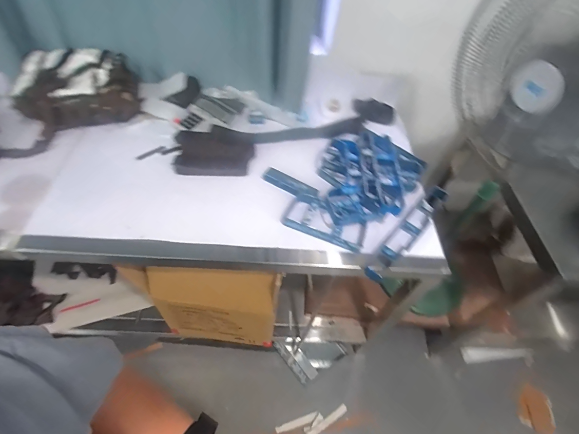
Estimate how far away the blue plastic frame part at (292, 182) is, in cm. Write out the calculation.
Endpoints: (264, 171), (315, 197)
Real size ~ 16.4 cm
Size in pixels = sqrt((315 - 264)**2 + (197 - 171)**2) = 57 px
Focal length ~ 320 px
Depth = focal length * real size / size in pixels = 320 * 16.4 / 57 = 92.1 cm
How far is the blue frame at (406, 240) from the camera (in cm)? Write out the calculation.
Endpoints: (443, 188), (366, 275)
Real size ~ 31.2 cm
Size in pixels = sqrt((443 - 366)**2 + (275 - 188)**2) = 116 px
Depth = focal length * real size / size in pixels = 320 * 31.2 / 116 = 86.1 cm
